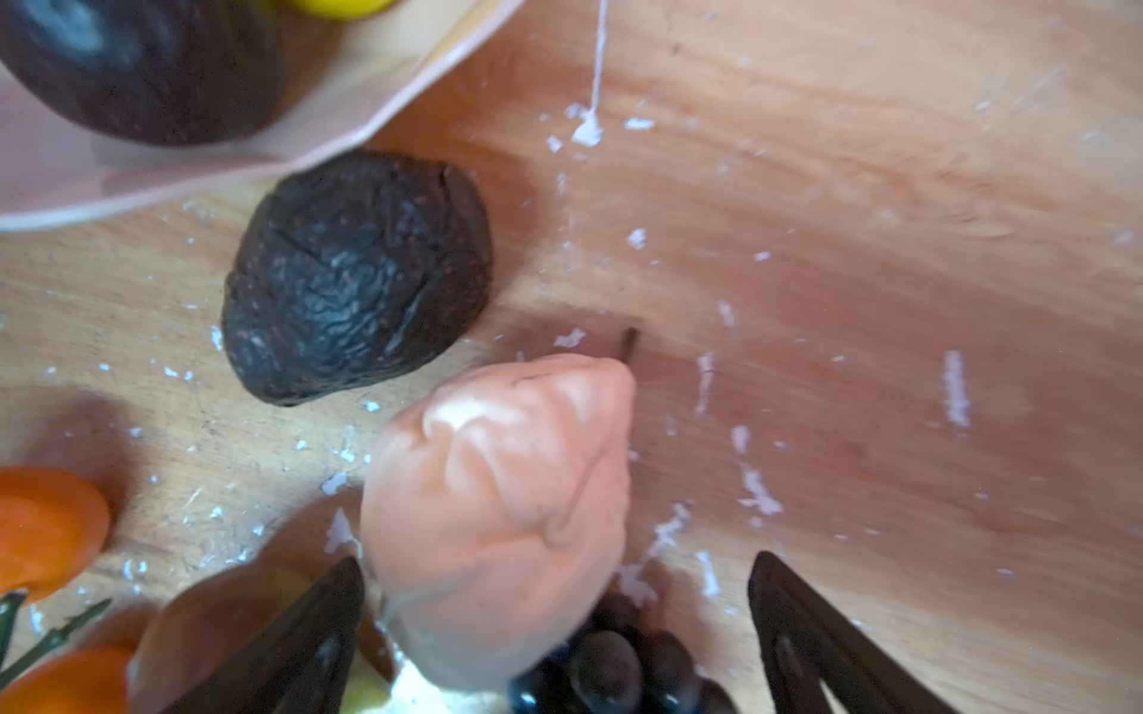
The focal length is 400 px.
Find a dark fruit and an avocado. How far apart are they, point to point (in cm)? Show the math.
Dark fruit: pixel (605, 663), depth: about 10.2 cm
Avocado: pixel (359, 281), depth: about 9.3 cm
Difference in the image plane: about 10.7 cm
Depth difference = 10.2 - 9.3 = 0.9 cm
Straight-line distance = sqrt(difference in the image plane^2 + depth difference^2) = sqrt(10.7^2 + 0.9^2) = 10.7 cm
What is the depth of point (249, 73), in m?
0.11
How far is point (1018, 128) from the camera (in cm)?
17.3
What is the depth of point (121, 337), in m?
0.14
